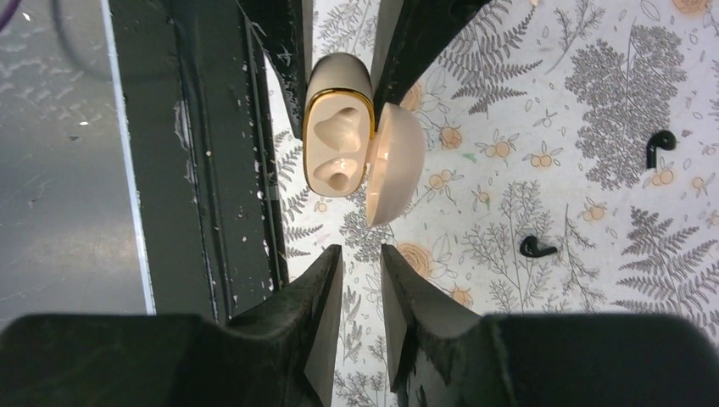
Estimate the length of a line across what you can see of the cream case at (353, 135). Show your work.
True size ≈ 4.3 cm
Edge pixels: (305, 106), (419, 176)
Size in pixels = √((419 - 305)² + (176 - 106)²) = 134 px
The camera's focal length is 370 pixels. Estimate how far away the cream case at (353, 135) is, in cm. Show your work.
Distance from the camera = focal length · true size / size in pixels = 370 · 4.3 / 134 = 11.9 cm
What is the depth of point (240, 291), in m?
0.340
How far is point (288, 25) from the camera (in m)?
0.095
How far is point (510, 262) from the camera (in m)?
0.314
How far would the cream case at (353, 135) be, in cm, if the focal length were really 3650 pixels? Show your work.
Distance from the camera = focal length · true size / size in pixels = 3650 · 4.3 / 134 = 117.1 cm
